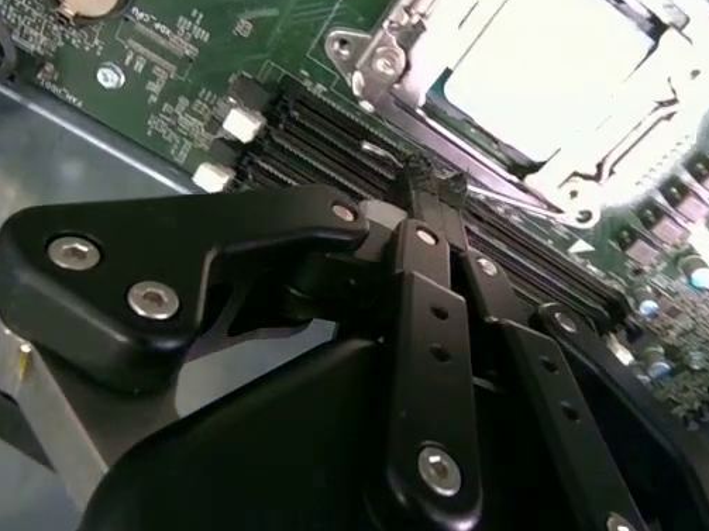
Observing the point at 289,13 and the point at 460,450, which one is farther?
the point at 289,13

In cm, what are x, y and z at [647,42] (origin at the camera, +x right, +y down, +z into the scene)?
(7.6, -5.8, 13.9)

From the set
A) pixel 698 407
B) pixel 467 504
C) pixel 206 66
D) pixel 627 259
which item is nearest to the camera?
pixel 467 504

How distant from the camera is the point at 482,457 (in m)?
0.078

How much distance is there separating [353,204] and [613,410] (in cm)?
6.3

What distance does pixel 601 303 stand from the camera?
0.641 feet

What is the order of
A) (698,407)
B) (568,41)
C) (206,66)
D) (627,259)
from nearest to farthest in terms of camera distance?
(568,41) < (206,66) < (627,259) < (698,407)

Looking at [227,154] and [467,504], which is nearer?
[467,504]

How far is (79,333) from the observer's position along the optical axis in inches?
2.74

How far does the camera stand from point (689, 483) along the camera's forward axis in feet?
0.277

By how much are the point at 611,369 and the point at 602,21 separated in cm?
8.9

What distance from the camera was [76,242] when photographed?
0.076m

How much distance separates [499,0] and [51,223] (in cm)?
11.6

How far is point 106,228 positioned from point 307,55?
9.6 cm

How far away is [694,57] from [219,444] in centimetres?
15.4

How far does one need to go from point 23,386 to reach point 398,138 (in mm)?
121

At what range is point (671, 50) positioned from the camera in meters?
0.140

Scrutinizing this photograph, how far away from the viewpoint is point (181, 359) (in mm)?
74

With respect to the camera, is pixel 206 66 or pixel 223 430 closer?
pixel 223 430

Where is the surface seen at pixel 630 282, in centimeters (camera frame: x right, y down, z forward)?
(9.7, 0.6, 19.3)

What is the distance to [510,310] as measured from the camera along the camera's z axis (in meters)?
0.111

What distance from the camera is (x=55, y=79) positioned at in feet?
0.549

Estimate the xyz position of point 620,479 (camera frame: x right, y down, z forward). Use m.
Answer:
(0.036, 0.029, 0.074)
